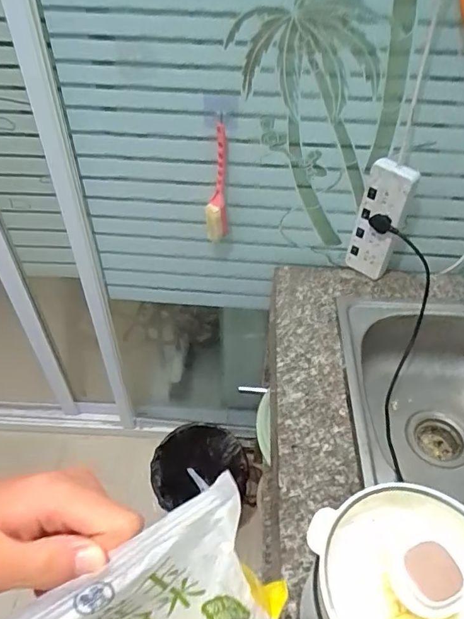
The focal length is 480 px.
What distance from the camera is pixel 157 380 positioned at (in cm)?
180.6

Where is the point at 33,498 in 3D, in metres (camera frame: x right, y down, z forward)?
(-0.093, 0.089, 0.222)

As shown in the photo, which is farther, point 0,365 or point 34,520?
point 0,365

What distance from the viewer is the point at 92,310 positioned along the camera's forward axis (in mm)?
1179

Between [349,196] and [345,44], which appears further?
[349,196]

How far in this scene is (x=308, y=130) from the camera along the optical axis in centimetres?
81.3

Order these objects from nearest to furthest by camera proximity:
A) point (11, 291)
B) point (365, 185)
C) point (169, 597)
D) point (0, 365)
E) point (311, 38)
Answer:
point (169, 597) → point (311, 38) → point (365, 185) → point (11, 291) → point (0, 365)

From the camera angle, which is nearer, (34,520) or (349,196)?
(34,520)

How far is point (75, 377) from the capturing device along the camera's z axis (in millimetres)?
2066

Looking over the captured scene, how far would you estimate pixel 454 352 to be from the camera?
0.917 meters

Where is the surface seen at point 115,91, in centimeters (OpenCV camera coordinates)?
(-17.8, -33.2, 73.3)

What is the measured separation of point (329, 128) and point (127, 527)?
29.33 inches

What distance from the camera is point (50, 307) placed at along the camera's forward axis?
1773 mm

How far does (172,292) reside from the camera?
1.072 metres

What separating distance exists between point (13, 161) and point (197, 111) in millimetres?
358

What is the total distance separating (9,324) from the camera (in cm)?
178.6

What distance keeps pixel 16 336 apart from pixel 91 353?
0.984 feet

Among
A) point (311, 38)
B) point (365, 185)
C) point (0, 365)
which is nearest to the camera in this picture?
point (311, 38)

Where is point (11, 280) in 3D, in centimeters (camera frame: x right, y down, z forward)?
(-53.5, -7.0, 115.9)

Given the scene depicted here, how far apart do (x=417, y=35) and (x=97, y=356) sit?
1.621 m

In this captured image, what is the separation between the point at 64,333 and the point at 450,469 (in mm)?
1501

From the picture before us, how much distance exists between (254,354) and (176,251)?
1.518ft

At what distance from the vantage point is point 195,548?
24.2cm
